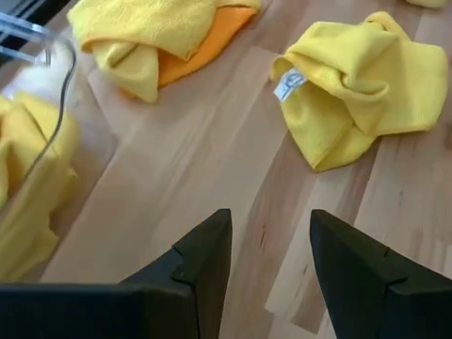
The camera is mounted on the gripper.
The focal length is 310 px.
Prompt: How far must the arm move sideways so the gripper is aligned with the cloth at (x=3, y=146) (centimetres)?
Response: Left by 16.5 cm.

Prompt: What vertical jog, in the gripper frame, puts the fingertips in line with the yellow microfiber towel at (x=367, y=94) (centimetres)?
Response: Up by 2.8 cm.

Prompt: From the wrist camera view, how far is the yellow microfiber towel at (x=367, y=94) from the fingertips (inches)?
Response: 8.0 in.

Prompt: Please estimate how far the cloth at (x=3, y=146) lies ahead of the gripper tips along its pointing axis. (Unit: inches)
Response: 3.5 in.

